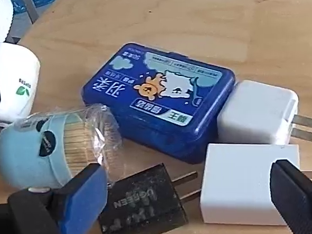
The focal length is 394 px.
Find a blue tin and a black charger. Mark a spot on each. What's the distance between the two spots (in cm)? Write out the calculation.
Blue tin: pixel (159, 101), depth: about 22.5 cm
Black charger: pixel (141, 204), depth: about 18.8 cm
Difference in the image plane: about 5.0 cm
Depth difference = 22.5 - 18.8 = 3.7 cm
Distance = sqrt(difference in the image plane^2 + depth difference^2) = sqrt(5.0^2 + 3.7^2) = 6.2 cm
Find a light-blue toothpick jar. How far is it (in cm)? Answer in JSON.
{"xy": [56, 146], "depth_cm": 19.5}
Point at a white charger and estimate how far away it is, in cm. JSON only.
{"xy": [246, 183], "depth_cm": 18.4}
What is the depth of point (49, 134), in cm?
19.8
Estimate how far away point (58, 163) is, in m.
0.194
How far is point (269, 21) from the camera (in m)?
0.318
